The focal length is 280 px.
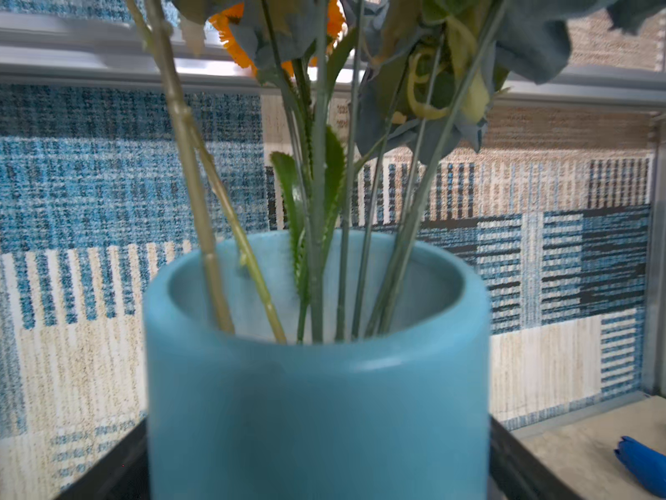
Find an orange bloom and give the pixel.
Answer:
(229, 41)

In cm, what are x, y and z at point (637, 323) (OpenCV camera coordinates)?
(45.8, 10.2, 45.1)

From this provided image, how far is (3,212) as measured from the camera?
20.8 cm

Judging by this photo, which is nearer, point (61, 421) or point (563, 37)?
point (563, 37)

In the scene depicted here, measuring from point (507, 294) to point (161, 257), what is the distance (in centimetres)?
40.6

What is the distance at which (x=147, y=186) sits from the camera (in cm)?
23.8

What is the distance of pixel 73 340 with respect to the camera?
234 mm

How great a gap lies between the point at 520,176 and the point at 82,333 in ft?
1.63

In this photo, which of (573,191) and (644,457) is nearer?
(644,457)

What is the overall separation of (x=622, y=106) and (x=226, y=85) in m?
0.43

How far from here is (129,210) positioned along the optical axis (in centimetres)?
23.6

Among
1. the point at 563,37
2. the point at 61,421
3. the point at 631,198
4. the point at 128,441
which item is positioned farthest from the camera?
the point at 631,198

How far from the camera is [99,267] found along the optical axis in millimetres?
234

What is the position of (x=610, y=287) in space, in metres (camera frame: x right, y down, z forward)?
(0.400, 0.050, 0.429)

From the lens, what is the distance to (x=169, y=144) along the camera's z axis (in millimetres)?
238

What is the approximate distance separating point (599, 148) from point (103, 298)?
60.5cm

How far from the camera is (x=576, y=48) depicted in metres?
0.35

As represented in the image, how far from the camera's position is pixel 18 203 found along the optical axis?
211 mm
